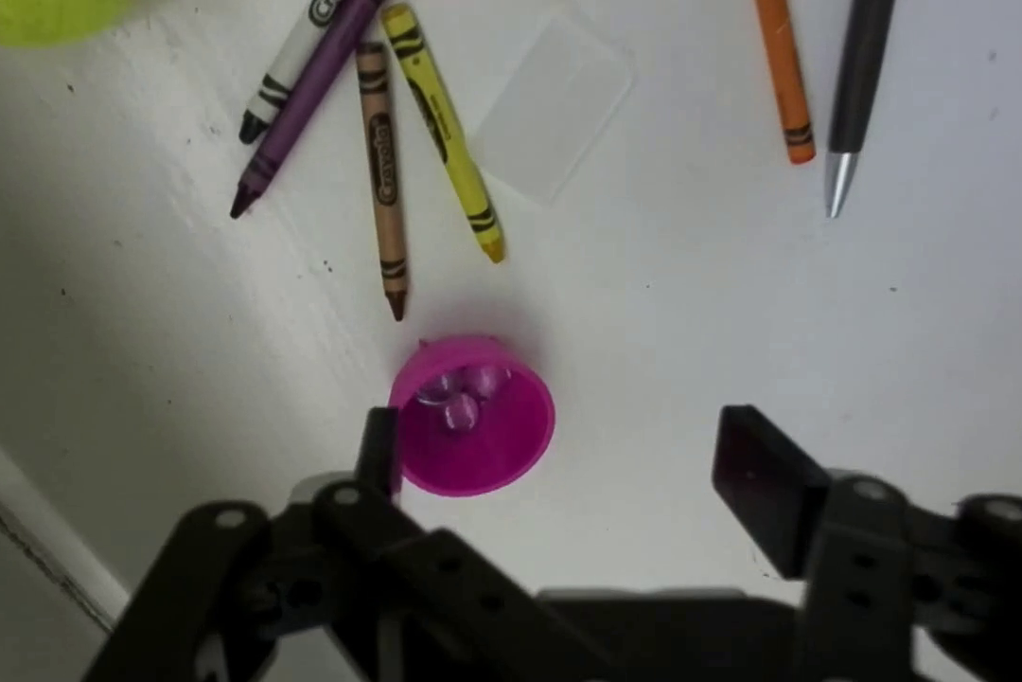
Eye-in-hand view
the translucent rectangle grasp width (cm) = 3.6
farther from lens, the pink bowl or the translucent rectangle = pink bowl
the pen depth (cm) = 22.8
